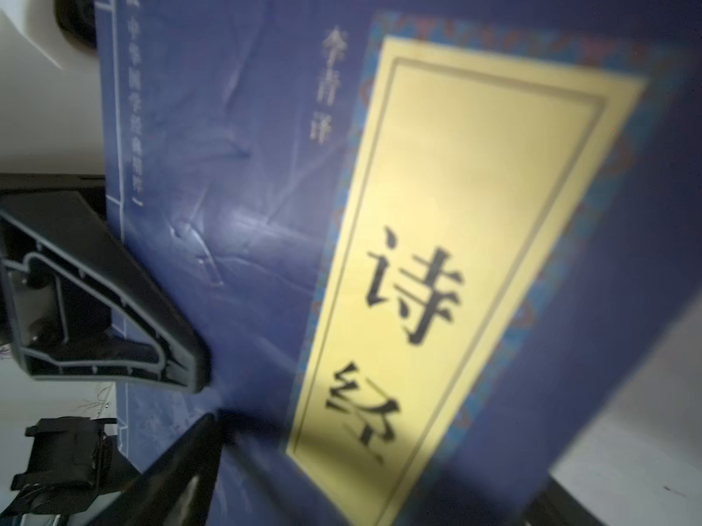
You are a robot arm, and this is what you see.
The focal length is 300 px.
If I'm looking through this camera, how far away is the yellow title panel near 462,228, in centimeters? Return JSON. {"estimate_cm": 4.9}
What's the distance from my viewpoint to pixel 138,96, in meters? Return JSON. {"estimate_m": 0.074}
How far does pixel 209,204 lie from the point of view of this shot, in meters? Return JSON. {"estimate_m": 0.071}
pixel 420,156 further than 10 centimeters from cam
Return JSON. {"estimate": false}
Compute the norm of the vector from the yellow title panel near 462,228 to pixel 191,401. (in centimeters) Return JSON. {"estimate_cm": 10.6}
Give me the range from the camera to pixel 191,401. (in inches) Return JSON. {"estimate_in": 4.1}
